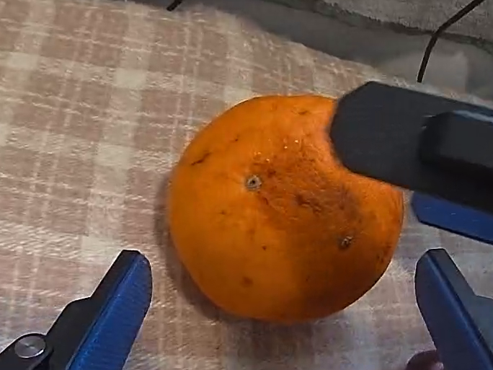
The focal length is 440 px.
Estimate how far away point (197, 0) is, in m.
0.226
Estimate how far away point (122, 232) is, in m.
0.141
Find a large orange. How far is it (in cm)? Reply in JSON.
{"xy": [276, 231], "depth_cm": 11.2}
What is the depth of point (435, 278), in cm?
10.3
